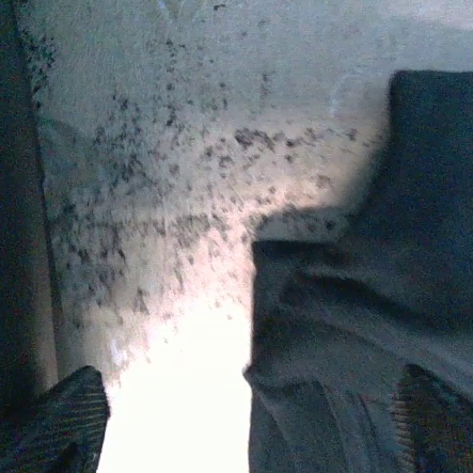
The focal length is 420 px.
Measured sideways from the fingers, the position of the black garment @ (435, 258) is 5.4 centimetres to the right.
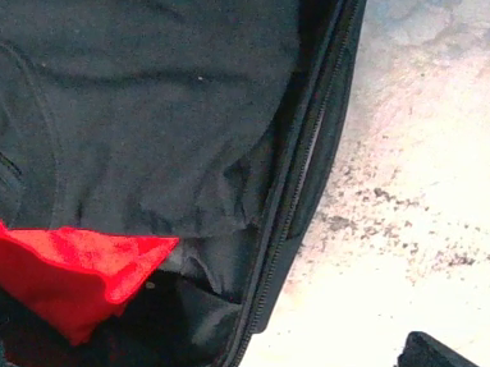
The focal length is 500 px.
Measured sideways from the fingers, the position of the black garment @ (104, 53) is 5.1 centimetres to the left.
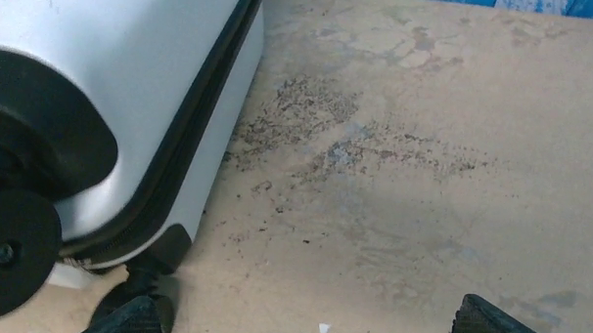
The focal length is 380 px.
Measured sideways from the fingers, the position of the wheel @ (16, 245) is 12.2 centimetres to the left.
